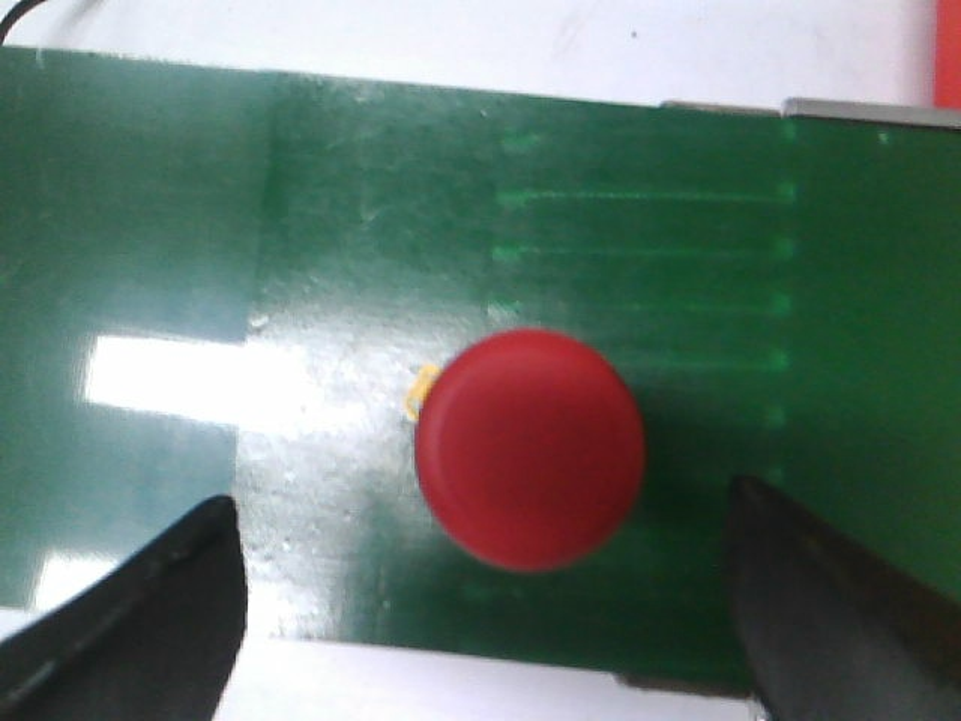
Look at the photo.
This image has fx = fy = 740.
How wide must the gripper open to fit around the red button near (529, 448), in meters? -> 0.043 meters
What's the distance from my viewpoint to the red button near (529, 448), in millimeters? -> 135 millimeters
